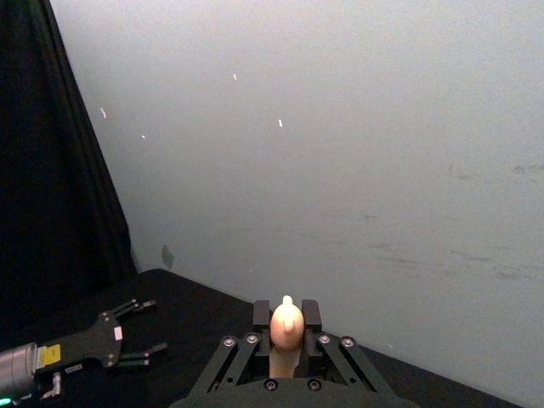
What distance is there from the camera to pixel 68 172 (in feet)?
3.113

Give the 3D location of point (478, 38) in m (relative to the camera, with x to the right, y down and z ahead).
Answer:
(0.198, -0.157, 0.315)

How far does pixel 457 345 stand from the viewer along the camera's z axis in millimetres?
426

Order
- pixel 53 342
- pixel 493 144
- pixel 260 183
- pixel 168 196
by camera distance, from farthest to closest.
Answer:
1. pixel 168 196
2. pixel 260 183
3. pixel 53 342
4. pixel 493 144

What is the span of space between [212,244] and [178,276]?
208 mm

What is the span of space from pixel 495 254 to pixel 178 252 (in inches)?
27.22

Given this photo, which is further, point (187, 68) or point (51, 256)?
point (51, 256)

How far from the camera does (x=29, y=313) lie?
0.908m

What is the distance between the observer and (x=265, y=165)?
1.816ft

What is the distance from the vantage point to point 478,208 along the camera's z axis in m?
0.360

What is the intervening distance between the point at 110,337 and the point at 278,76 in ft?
1.384

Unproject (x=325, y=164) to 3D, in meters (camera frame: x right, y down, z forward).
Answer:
(0.079, -0.056, 0.475)

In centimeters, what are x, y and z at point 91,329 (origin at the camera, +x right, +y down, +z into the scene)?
(-23.5, 16.5, 43.7)

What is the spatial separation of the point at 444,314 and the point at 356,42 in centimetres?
35.6

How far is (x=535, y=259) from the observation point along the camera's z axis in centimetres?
34.0

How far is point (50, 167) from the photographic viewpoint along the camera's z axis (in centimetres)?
91.8

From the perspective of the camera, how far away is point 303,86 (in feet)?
1.508

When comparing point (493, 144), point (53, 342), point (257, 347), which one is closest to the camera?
point (257, 347)

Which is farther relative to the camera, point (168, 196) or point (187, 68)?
point (168, 196)

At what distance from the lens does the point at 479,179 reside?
351mm

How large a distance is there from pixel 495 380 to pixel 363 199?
0.273 meters

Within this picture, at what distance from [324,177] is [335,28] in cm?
19.2

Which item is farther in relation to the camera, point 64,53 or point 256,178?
point 64,53
